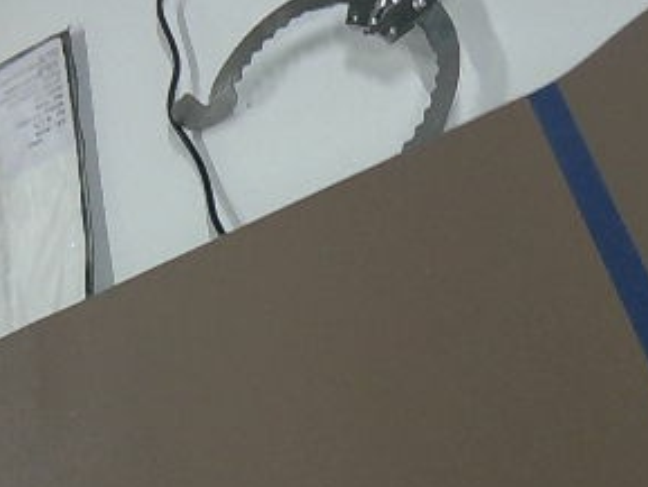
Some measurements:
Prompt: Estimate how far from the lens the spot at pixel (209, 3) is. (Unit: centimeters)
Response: 60.8 centimeters

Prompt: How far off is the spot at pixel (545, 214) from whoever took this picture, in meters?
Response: 0.311 meters

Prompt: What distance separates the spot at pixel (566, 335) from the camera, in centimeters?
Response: 28.6 centimeters

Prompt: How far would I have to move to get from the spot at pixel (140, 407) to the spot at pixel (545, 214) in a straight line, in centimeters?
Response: 14.2 centimeters

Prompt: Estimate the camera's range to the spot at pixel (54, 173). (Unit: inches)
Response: 22.8 inches

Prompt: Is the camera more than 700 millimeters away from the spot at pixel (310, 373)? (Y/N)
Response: N

